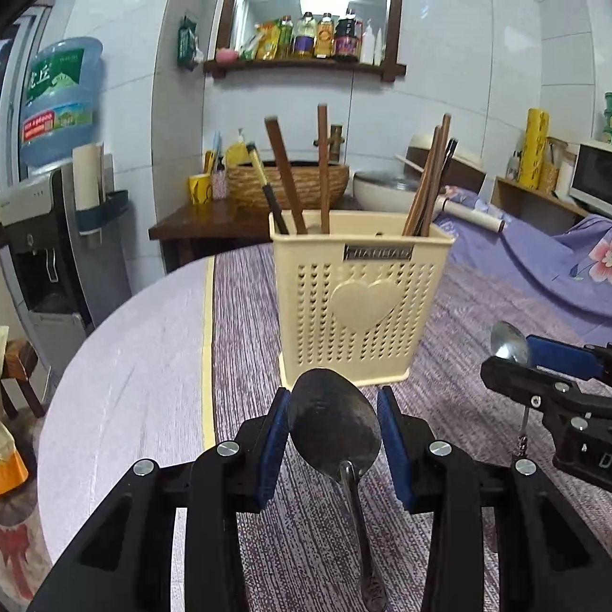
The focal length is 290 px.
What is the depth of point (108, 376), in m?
0.250
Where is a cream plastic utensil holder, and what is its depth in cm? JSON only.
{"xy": [360, 304], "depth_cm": 22.6}
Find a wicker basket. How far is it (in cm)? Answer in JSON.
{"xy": [306, 186], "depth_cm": 71.2}
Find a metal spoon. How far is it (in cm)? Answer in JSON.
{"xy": [332, 418], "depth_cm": 10.7}
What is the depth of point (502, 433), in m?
0.238
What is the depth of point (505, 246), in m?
0.690
